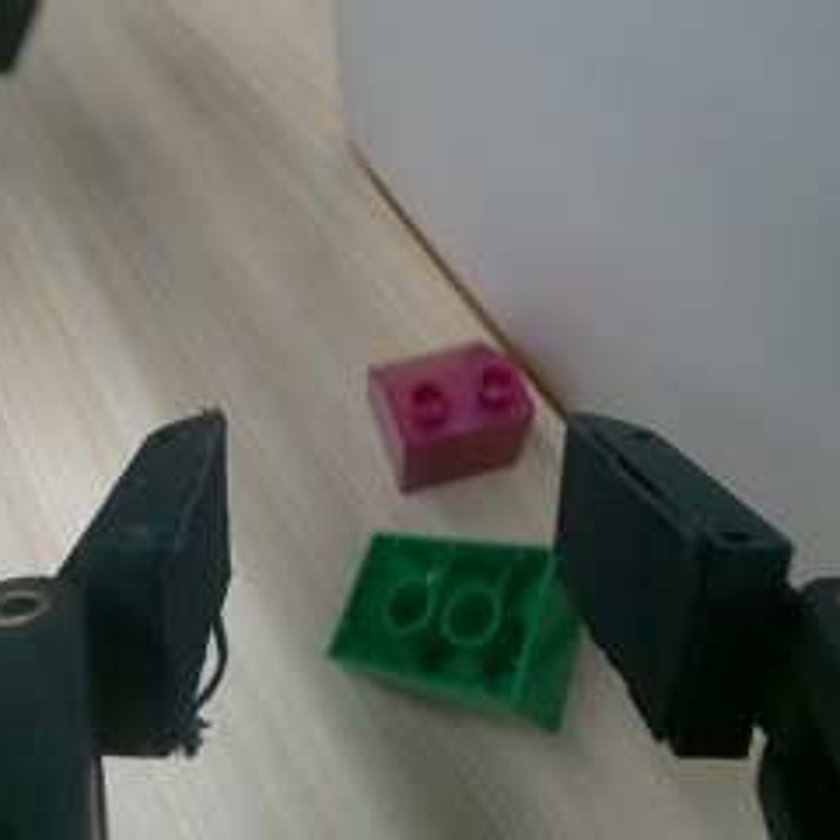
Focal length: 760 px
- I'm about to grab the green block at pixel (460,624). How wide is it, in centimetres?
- Approximately 3.2 cm.
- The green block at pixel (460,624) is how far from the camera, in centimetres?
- Approximately 15.8 cm.
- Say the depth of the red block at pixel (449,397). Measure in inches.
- Approximately 6.7 in.
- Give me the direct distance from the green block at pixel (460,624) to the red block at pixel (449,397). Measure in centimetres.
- Approximately 4.9 cm.
